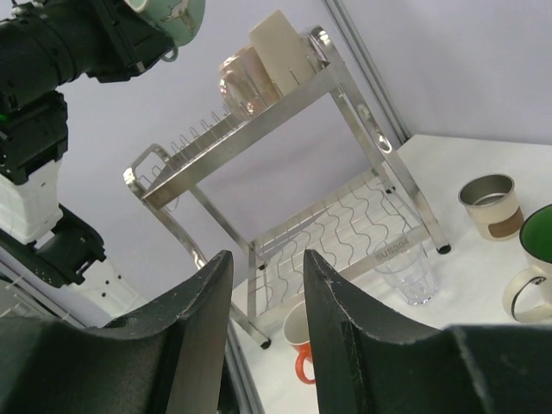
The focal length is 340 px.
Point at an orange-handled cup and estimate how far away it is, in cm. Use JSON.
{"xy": [296, 327], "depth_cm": 53.5}
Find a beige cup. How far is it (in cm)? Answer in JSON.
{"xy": [487, 197], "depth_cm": 54.5}
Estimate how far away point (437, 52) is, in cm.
69.8
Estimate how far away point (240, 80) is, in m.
0.57
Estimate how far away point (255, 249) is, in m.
0.88
